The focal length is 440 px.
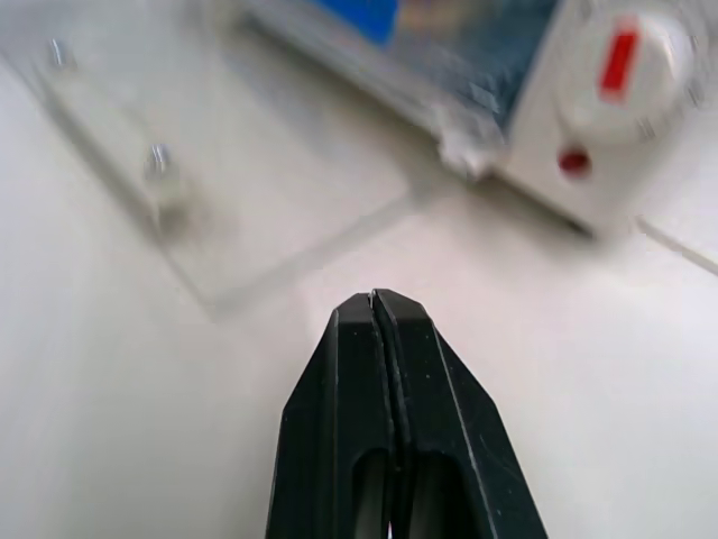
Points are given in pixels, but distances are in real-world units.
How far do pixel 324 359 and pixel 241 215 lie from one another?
0.14 meters

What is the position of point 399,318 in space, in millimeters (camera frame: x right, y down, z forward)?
(8, 9, 75)

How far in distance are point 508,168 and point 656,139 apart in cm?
5.6

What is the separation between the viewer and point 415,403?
0.06 meters

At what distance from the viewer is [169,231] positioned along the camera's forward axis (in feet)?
0.60

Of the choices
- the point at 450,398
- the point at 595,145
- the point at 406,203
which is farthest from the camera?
the point at 406,203

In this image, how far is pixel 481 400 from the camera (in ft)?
0.21

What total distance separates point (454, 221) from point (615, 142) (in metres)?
0.07

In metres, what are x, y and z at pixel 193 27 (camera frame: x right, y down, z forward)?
(-0.115, -0.173, 0.315)

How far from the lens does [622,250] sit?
0.20 metres

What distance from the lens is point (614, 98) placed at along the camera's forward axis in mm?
143

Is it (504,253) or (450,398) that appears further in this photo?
(504,253)

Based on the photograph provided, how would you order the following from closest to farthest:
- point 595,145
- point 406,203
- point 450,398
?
1. point 450,398
2. point 595,145
3. point 406,203

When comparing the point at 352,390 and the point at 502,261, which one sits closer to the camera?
the point at 352,390

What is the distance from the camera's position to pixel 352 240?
0.19 m

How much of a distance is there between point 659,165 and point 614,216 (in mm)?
25

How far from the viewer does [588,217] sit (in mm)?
179

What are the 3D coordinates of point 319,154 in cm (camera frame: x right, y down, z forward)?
(-1.8, -5.8, 22.6)

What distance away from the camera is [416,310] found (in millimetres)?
79

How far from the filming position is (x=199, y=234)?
184mm

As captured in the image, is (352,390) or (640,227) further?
(640,227)

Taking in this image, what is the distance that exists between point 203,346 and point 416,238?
97mm

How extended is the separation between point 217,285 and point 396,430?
123 mm
